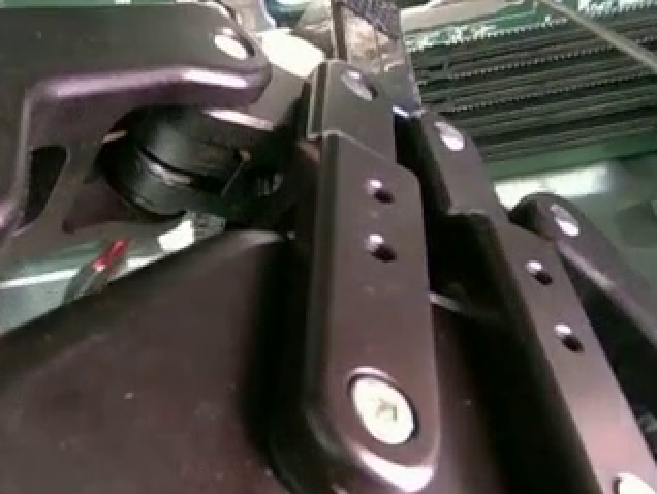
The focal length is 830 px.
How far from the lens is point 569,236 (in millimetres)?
110

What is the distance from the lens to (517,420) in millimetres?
77

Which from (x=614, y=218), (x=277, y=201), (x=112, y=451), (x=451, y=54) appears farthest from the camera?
(x=614, y=218)

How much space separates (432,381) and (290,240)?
2.4 cm

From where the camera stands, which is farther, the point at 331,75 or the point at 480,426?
the point at 331,75

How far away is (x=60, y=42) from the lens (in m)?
0.088

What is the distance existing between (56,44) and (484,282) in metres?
0.053

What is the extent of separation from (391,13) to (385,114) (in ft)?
0.124

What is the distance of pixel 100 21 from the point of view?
0.309 ft

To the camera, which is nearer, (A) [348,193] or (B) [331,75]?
(A) [348,193]

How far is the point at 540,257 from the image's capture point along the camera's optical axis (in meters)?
0.095

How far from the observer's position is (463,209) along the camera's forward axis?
0.331 ft

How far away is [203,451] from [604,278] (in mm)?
65

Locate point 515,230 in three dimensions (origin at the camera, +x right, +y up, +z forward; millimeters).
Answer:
(21, 2, 97)

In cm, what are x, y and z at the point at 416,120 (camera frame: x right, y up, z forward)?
(1.2, 1.7, 11.7)

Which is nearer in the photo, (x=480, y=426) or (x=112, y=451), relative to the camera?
(x=112, y=451)

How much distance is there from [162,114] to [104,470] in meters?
0.057

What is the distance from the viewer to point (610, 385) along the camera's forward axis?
0.081m

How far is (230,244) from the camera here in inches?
3.19

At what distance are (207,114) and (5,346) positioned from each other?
0.164ft

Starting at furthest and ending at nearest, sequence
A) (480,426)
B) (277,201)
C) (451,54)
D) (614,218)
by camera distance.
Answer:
(614,218) > (451,54) > (277,201) > (480,426)

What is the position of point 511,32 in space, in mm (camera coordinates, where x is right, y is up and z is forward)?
(45, 53, 212)

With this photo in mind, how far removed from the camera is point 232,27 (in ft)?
0.356
